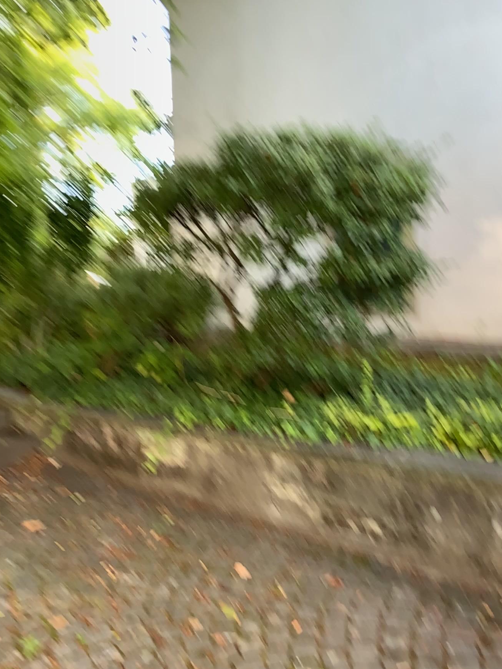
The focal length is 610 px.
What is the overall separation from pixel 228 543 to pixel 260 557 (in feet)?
0.69

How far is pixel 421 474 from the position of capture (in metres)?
2.45

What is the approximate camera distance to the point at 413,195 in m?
2.89

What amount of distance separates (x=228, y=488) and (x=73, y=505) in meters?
0.89

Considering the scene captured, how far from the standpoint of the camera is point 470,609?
2242mm

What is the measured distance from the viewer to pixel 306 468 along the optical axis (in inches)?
113

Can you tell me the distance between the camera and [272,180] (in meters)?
2.99

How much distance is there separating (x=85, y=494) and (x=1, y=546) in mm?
686

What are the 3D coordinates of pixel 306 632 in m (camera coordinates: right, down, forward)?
(0.20, 1.05, 2.16)

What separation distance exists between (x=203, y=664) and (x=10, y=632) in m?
0.73

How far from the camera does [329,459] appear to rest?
2774 mm

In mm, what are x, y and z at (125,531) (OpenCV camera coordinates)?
(-622, 976, 3025)

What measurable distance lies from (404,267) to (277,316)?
0.70 metres

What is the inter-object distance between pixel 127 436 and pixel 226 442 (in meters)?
0.85

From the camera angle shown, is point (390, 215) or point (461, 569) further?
point (390, 215)

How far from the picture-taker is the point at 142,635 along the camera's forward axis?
217 cm

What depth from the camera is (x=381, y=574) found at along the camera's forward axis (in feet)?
8.25

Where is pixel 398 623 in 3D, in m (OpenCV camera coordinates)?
(0.53, 1.03, 2.20)

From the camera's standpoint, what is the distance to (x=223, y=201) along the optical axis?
3.27 m
